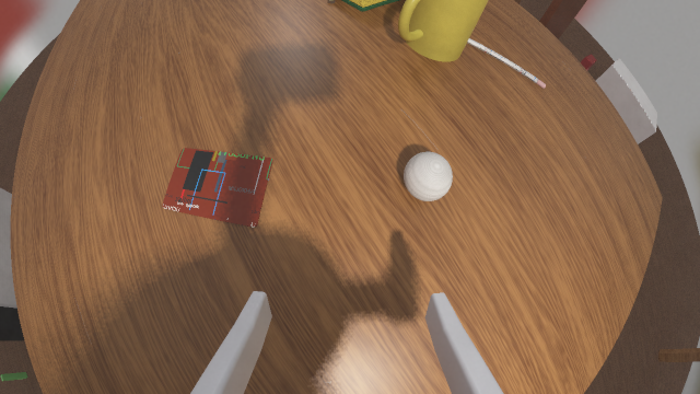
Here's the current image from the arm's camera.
Find the distance between the pencil near x=506, y=62 and the camera. Answer in centimeters. Use a full sentence. Measured from the camera, the pencil near x=506, y=62 is 25.3 centimetres away.
How far from the ball near x=428, y=176 is the mug near x=439, y=26? Answer in centimeters. Use a full sentence. A straight line from the mug near x=439, y=26 to the ball near x=428, y=176 would be 16.1 centimetres long.
How far does the surface at x=132, y=100 lie from the point of view of this shot? Answer in centimeters. Use a full sentence. Relative to the camera, the surface at x=132, y=100 sits at a depth of 20.1 centimetres.
How far would I have to move to get from the pencil near x=506, y=62 to the card near x=219, y=185 in a straight line? Answer in centimeters. Use a full sentence. The straight-line distance between the pencil near x=506, y=62 and the card near x=219, y=185 is 34.3 centimetres.
What distance separates the surface at x=80, y=285 from the camera? Answer in centimeters. Use a full sentence. From where the picture was taken, the surface at x=80, y=285 is about 13.5 centimetres away.
How distant is the surface at x=230, y=51 from the surface at x=132, y=100? Answer in centimeters. Reply in plain English. Straight-line distance, the surface at x=132, y=100 to the surface at x=230, y=51: 12.4 centimetres.
From where this photo was taken, how far away is the card near x=219, y=185? Answer in centimeters. Use a full sentence. In camera coordinates, the card near x=219, y=185 has a depth of 17.8 centimetres.
what depth is the mug near x=439, y=26 at
Answer in centimeters. Use a full sentence. Looking through the camera, the mug near x=439, y=26 is about 20.1 centimetres away.
